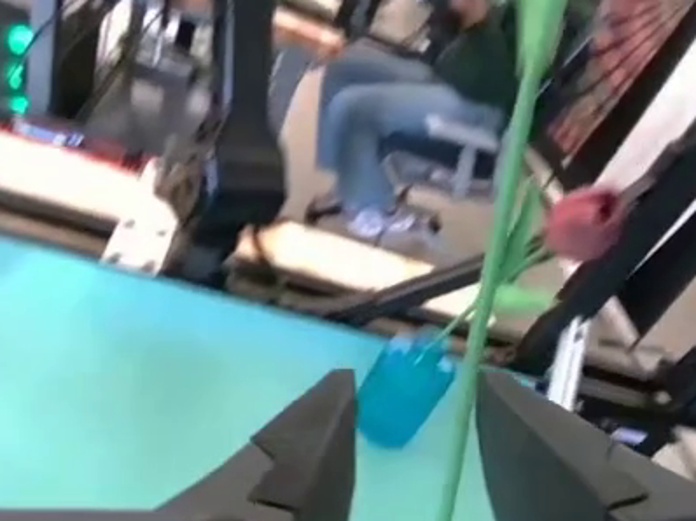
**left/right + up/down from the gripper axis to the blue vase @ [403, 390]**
Shift 15 mm right and 175 mm down.

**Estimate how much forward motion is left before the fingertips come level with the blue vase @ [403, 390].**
The blue vase @ [403, 390]: 318 mm.

